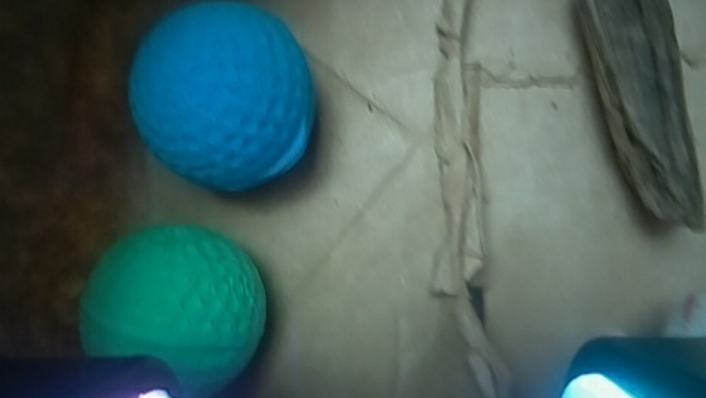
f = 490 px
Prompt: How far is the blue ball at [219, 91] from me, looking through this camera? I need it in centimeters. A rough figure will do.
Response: 10 centimeters

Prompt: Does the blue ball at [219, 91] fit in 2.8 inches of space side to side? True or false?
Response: True

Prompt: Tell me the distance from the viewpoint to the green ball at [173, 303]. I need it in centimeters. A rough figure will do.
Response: 10 centimeters

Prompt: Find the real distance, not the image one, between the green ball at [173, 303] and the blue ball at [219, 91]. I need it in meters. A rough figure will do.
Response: 0.04 meters

